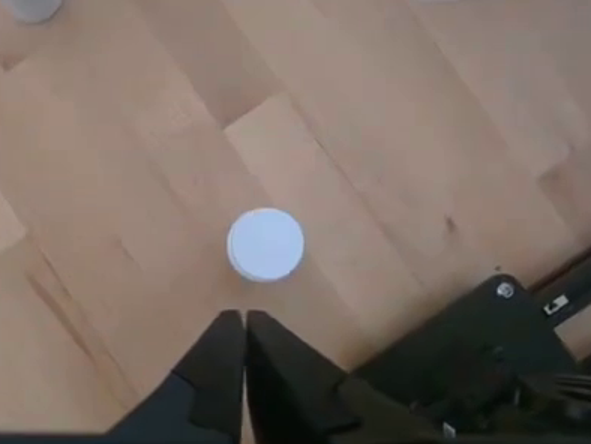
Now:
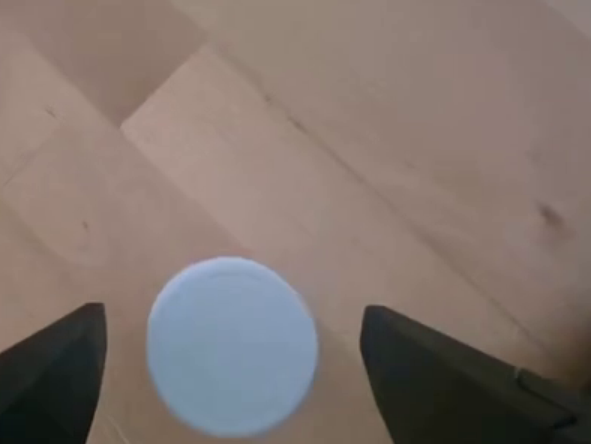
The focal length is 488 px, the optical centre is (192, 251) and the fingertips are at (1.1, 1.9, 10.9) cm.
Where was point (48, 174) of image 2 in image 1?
[180, 148]
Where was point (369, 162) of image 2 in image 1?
[358, 175]
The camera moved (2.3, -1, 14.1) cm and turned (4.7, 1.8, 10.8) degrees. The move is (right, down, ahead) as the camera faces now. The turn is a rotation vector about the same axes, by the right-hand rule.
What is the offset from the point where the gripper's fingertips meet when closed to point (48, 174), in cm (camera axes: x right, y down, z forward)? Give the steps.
In image 1: (180, 148)
Lens distortion: small
Corrected for the turn = (180, 148) rotated by (-4.7, -1.8, -10.8) degrees = (150, 194)
Parallax in x = 150 - 48 = 102 px
Pixels from centre = 150 - 192 = -42 px
Depth = (focal length * move right - pixels from centre * move ahead) / parallax = (488 * 2.3 - (-42) * 14.1) / 102 = (1122.4 - (-592.2)) / 102 = 1714.6 / 102 = 16.8 cm
Right of the camera = (x - centre x) * depth / focal length = (48 - 192) * 16.8 / 488 = -5.0 cm
Down from the camera = (y - centre y) * depth / focal length = (174 - 251) * 16.8 / 488 = -2.7 cm
Offset = (right, down, depth) - fingertips = (-5.0, -2.7, 16.8) - (1.1, 1.9, 10.9) = (-6.1, -4.6, 5.9) cm
Between the fingers? no
